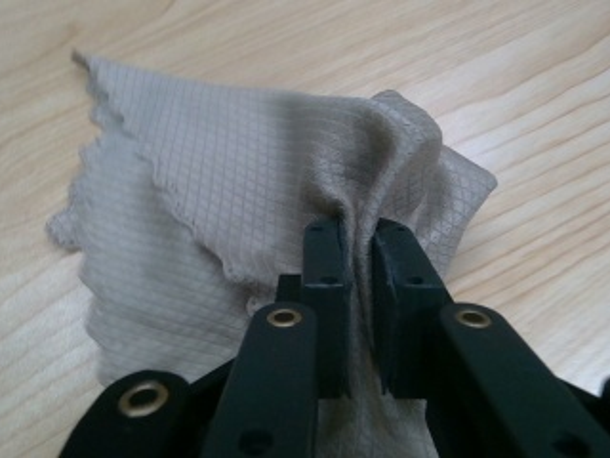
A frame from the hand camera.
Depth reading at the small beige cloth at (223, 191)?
Approximately 122 millimeters.
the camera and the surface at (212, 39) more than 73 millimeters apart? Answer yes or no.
Yes.
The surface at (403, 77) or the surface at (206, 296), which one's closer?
That's the surface at (206, 296).
